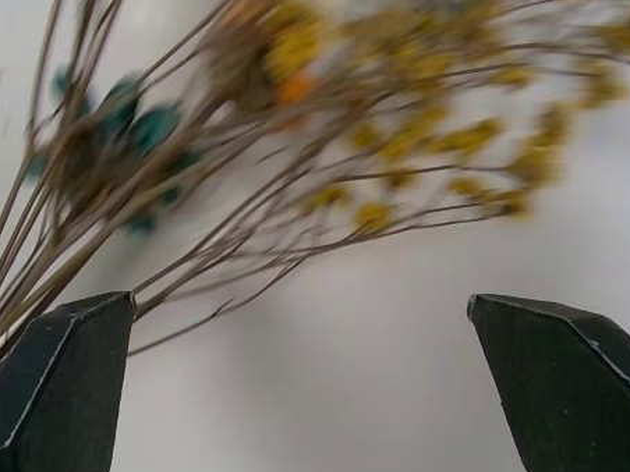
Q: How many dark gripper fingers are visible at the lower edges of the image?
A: Two
Q: Distance from camera: which is greater, the surface at column 240, row 251 or the surface at column 39, row 270?
A: surface at column 240, row 251
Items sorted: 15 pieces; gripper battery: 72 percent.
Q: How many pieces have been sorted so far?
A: A total of 15 pieces have been sorted so far.
Q: How much distance separates the camera from the stems at column 237, row 131, in inches? A rough figure will do.
A: 7
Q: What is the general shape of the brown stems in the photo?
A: Long and thin
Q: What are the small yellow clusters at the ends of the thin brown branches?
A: Dried flowers
Q: please estimate depth for the surface at column 271, row 255
(Unit: inches) A rough figure will do.
A: 7
